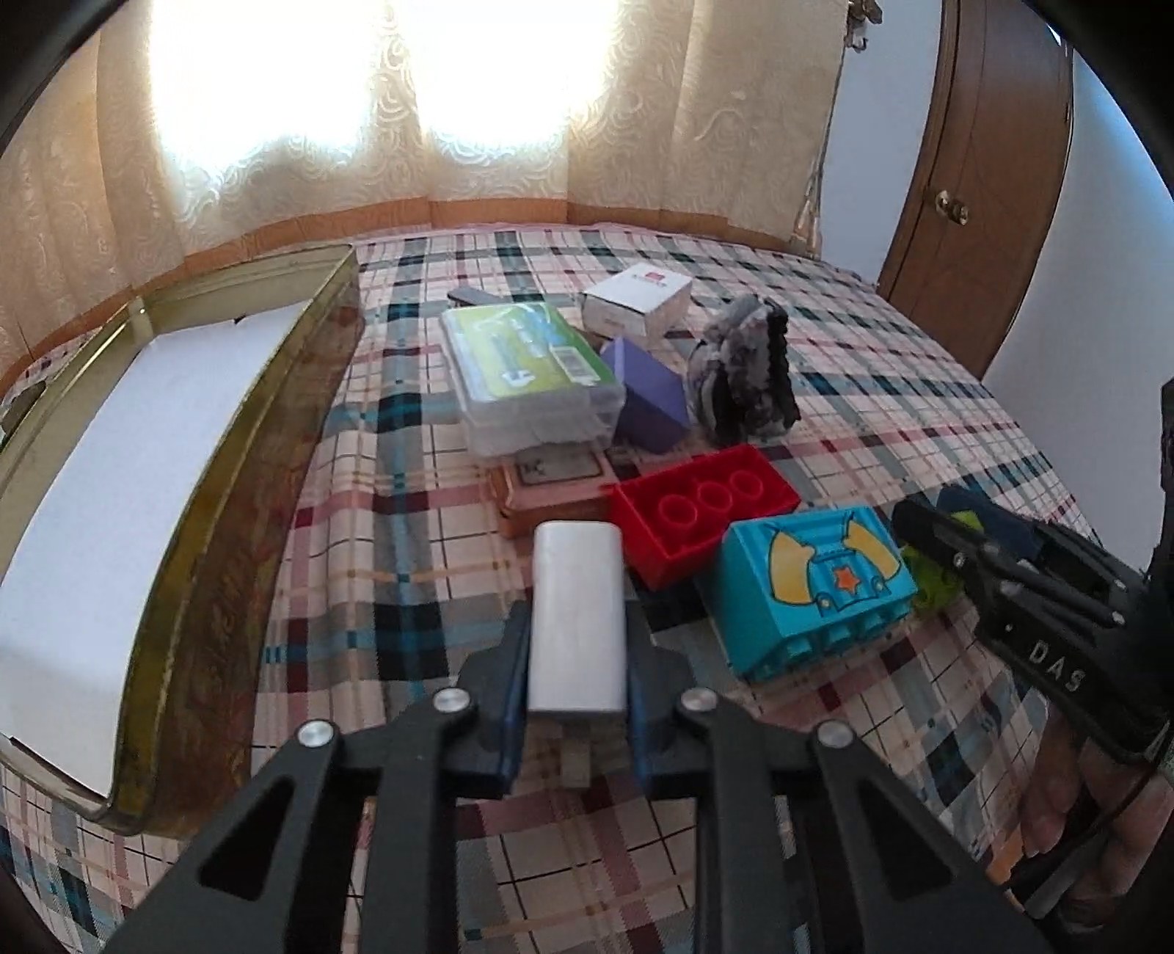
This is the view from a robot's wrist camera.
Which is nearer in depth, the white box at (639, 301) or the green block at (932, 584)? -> green block
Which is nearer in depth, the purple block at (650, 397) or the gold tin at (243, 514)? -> gold tin
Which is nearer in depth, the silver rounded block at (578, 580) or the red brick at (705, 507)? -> silver rounded block
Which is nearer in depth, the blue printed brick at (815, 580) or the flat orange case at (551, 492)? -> blue printed brick
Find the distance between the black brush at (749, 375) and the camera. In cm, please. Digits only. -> 16.9
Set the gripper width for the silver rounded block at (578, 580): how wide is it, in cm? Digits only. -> 2.1
